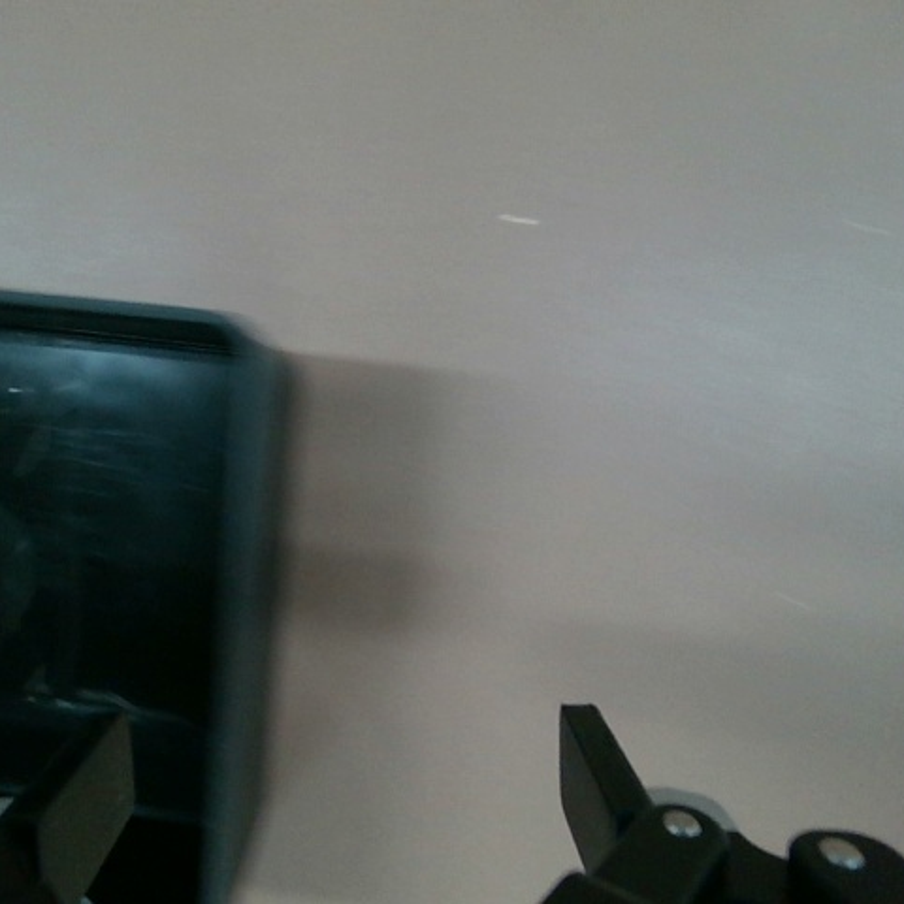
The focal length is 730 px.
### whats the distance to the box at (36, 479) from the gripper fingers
23 cm

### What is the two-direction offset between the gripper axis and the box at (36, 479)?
left by 15 cm; up by 3 cm

